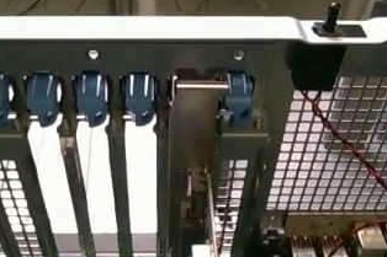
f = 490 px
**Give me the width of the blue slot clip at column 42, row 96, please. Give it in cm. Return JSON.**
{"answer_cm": 1.4}

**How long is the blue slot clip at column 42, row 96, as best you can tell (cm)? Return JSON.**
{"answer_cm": 2.2}

